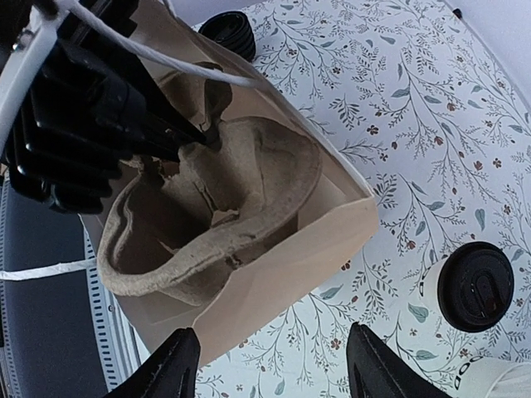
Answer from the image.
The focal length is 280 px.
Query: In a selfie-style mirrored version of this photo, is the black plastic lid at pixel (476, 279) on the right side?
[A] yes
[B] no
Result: B
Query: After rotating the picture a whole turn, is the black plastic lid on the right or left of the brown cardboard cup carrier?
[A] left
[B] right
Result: B
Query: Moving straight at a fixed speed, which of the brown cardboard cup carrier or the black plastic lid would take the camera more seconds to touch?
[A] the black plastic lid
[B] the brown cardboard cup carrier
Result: A
